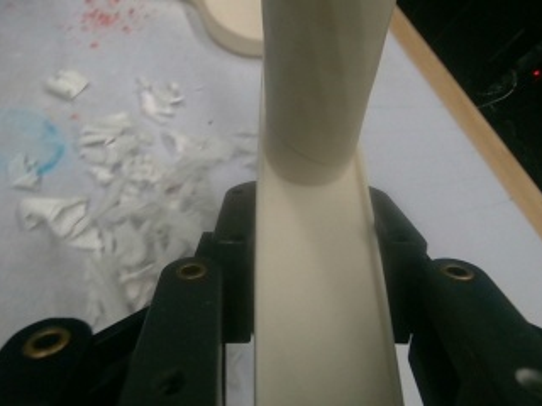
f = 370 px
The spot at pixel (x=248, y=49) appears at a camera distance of 30cm.
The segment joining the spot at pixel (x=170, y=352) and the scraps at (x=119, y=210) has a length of 16cm.
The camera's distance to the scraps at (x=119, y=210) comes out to 20cm.
